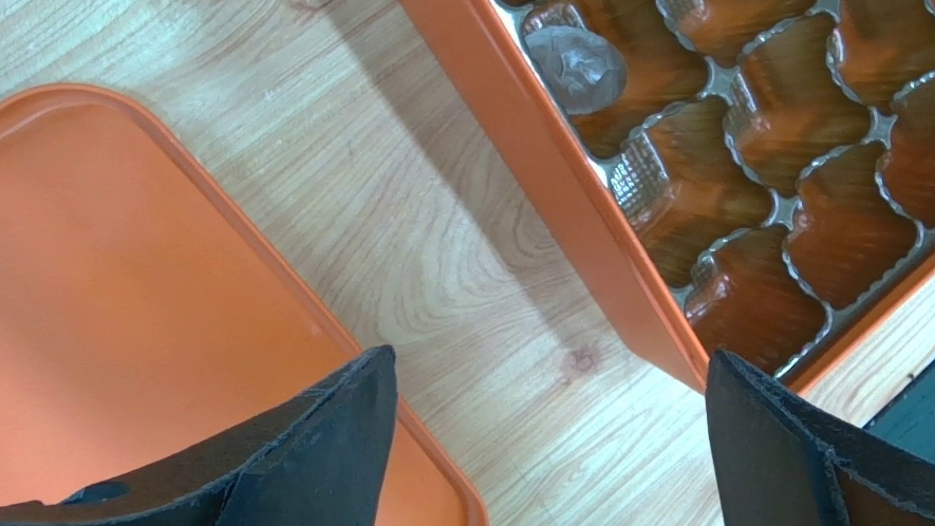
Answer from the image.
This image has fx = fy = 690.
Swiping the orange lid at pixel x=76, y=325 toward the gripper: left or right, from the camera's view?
right
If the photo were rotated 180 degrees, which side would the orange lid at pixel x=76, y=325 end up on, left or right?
right
